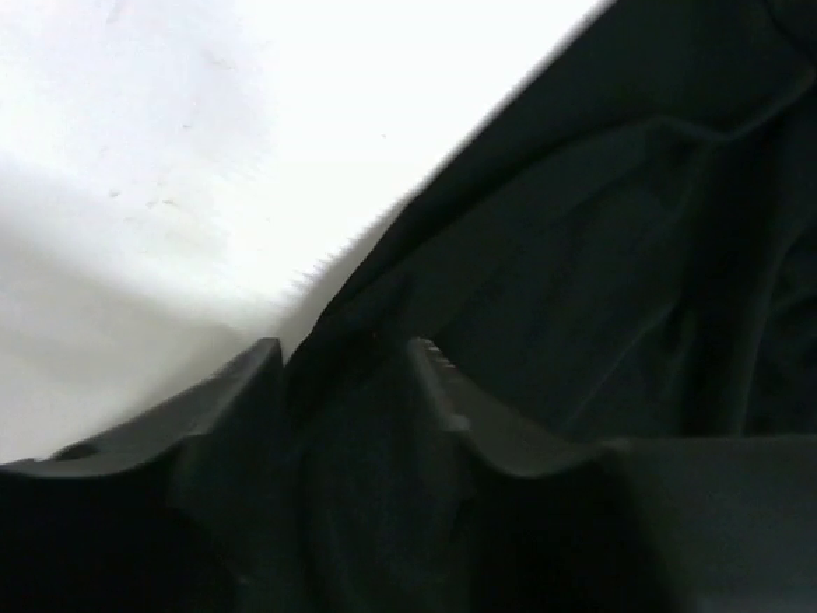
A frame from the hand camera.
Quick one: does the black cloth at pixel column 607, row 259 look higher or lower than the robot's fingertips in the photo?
higher
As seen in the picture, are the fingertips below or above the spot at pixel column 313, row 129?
below
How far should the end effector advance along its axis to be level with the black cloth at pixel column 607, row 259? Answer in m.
0.066
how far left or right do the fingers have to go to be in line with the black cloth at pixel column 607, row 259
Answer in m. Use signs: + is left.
-0.104
